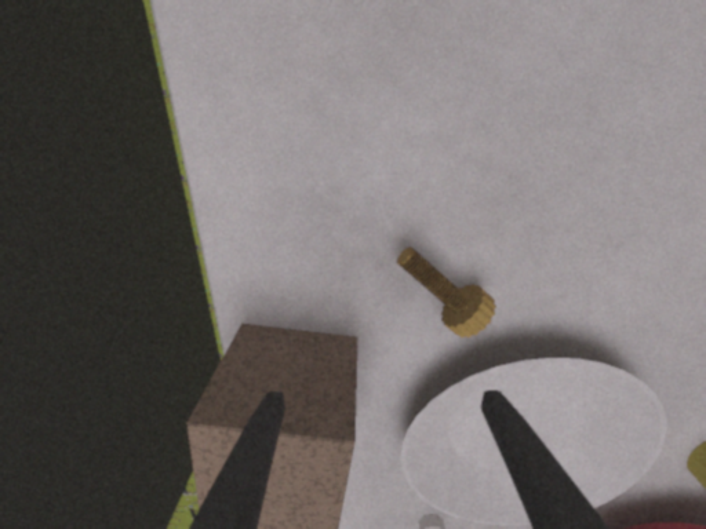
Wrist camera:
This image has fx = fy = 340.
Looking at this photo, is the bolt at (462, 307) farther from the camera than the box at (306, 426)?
Yes
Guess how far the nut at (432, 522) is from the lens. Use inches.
11.5 inches
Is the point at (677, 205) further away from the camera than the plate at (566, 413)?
No
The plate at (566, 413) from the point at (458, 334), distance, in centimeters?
12.3 centimeters
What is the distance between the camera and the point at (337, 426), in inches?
6.0 inches
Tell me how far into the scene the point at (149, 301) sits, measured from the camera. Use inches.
27.9 inches
